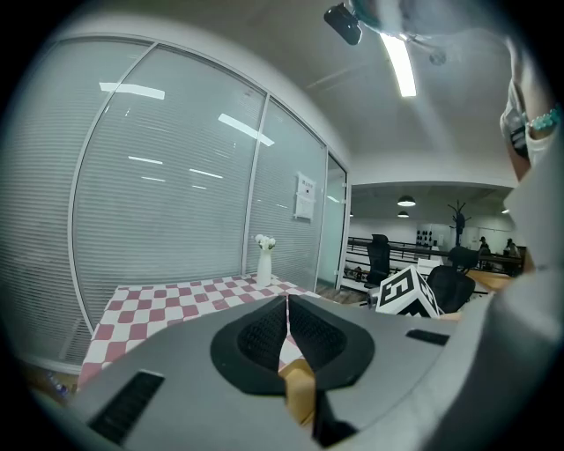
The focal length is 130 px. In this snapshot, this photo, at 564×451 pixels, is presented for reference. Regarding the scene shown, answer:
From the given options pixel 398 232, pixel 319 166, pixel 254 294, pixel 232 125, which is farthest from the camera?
pixel 398 232

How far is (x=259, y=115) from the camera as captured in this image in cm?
93.0

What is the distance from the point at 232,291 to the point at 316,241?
123.8 centimetres

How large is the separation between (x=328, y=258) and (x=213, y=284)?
176.2cm

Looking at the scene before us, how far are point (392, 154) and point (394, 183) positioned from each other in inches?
24.43

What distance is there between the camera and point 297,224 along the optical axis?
4.481 ft

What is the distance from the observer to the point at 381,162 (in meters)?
2.159

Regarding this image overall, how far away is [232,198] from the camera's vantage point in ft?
2.811

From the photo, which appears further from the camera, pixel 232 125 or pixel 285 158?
pixel 285 158

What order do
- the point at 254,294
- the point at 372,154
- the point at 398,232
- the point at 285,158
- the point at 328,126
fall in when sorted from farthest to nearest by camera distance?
the point at 398,232, the point at 372,154, the point at 328,126, the point at 285,158, the point at 254,294

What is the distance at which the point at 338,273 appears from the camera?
92.50 inches

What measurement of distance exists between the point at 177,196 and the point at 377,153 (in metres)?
3.282

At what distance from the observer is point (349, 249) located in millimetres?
3340

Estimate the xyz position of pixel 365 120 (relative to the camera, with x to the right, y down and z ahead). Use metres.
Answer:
(1.616, -2.123, 1.962)

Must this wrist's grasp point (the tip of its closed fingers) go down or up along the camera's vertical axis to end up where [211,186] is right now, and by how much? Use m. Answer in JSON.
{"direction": "up", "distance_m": 0.308}

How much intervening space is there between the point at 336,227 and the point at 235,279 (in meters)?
1.819

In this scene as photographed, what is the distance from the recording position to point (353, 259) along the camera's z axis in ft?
10.653

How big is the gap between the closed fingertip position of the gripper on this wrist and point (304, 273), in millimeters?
1536

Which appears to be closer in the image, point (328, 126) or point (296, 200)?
point (296, 200)

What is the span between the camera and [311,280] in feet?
5.471

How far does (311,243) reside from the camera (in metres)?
1.581

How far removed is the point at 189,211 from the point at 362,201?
454.1 centimetres

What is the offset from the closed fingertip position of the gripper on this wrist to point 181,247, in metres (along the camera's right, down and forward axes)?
(-0.595, 0.069, 0.542)

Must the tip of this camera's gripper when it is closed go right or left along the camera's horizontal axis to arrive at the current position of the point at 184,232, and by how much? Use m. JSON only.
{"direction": "left", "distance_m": 0.579}

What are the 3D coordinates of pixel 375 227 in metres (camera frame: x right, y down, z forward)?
(2.828, 0.025, 3.606)

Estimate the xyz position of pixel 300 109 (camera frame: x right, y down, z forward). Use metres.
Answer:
(0.193, -1.399, 1.271)
